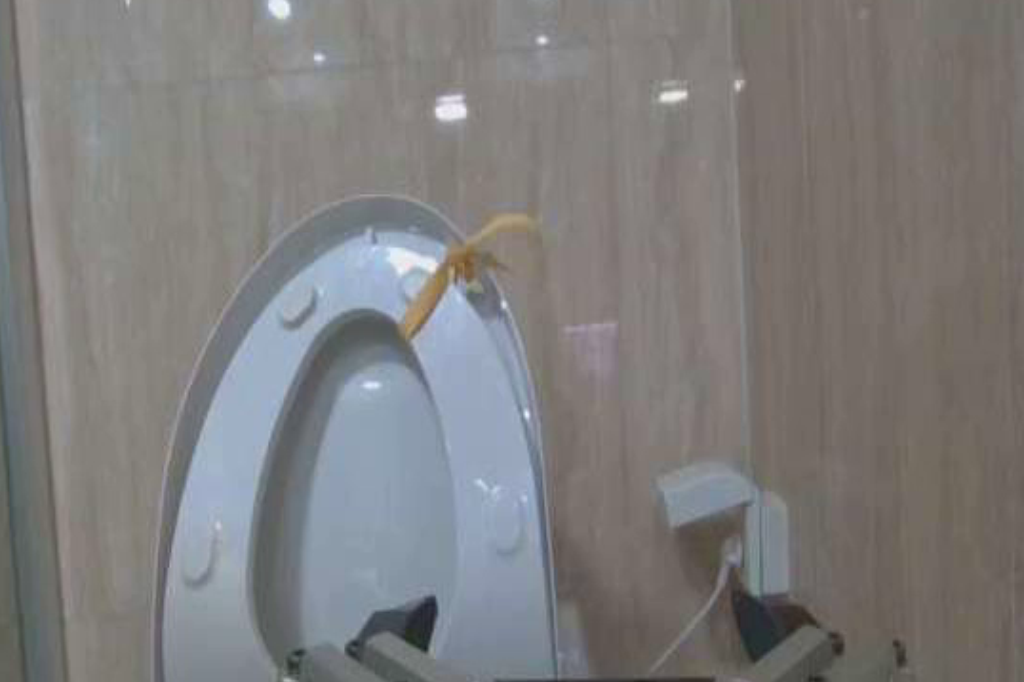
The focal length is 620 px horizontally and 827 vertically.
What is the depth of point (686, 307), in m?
0.973
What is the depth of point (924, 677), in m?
0.519
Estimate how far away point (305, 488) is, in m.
0.657
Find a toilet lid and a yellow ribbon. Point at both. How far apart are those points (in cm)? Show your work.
Toilet lid: at (356, 473), depth ≈ 66.9 cm
Yellow ribbon: at (463, 258), depth ≈ 65.5 cm
Offset across the image ≈ 20.8 cm
Depth offset = 66.9 - 65.5 = 1.4 cm
Total distance = √(offset across the image² + depth offset²) = √(20.8² + 1.4²) = 20.8 cm
